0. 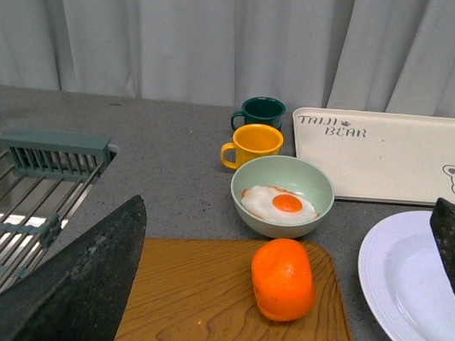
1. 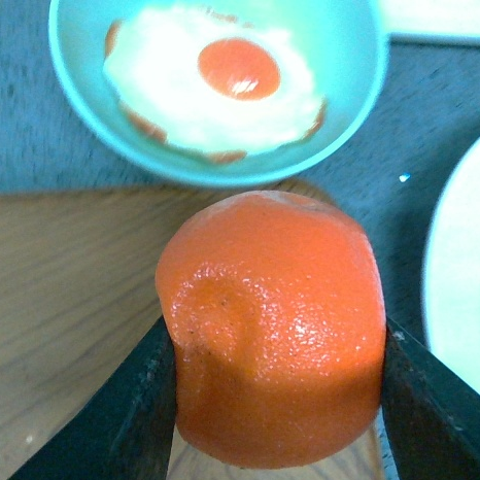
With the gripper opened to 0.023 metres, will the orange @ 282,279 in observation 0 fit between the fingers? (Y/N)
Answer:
N
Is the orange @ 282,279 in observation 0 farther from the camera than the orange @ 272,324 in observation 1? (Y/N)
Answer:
Y
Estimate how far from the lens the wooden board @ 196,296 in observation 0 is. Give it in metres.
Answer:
0.352 metres
